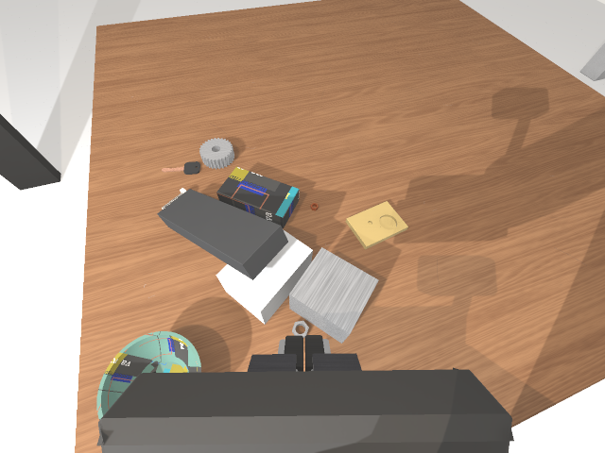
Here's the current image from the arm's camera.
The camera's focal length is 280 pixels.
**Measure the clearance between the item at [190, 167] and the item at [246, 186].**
about 2.4 in

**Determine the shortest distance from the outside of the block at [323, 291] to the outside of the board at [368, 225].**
about 2.1 in

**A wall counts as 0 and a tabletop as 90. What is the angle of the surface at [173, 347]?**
about 33°

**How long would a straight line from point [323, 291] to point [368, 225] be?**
about 5.2 in

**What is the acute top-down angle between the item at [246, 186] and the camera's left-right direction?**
about 23°

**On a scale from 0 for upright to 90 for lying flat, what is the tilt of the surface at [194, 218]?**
about 67°

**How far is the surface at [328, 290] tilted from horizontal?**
about 0°

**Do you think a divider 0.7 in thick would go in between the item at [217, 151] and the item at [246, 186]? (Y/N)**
Y

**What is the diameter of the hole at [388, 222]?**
about 1.0 in

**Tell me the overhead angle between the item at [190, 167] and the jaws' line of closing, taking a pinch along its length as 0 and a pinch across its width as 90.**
about 7°

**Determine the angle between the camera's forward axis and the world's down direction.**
about 32°

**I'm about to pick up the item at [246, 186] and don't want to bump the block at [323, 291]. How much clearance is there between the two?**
about 2.8 in

